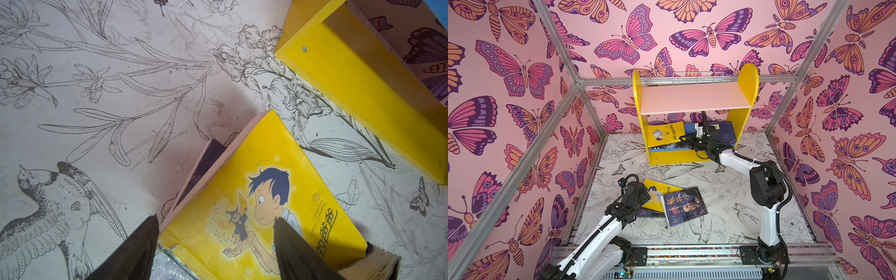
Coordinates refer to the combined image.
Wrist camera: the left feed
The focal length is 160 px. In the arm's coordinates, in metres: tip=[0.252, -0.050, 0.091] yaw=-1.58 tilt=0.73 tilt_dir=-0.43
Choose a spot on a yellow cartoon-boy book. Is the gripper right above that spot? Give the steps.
Yellow cartoon-boy book: at (254, 194)
Going straight down, the gripper lands at: (198, 212)
Error right in the picture ≈ 0.054 m
Error up in the picture ≈ 0.011 m
Picture right, in the arm's axes = (cos(yaw), sin(yaw)) = (cos(-1.58), sin(-1.58)) = (-0.009, -1.000)
Picture up, in the arm's axes = (-sin(yaw), cos(yaw)) = (1.000, -0.009)
Move = error right × picture right + error up × picture up = 0.054 × (-0.009, -1.000) + 0.011 × (1.000, -0.009) = (0.011, -0.054) m
Target = tip + move = (0.252, -0.050) + (0.011, -0.054) = (0.263, -0.104) m
Distance to move = √(0.011² + (-0.054)²) = 0.055 m
Lined up (within 0.02 m)? 0.055 ≥ 0.02, so no
